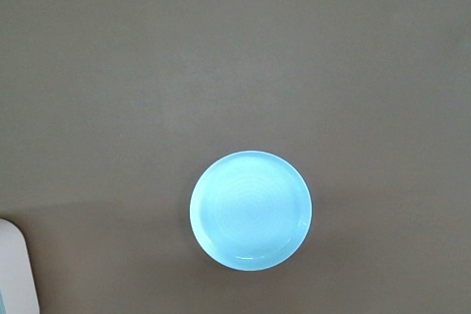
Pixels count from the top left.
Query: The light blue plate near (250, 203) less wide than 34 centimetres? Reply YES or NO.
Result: YES
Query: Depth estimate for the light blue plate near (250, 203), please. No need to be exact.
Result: about 23 inches
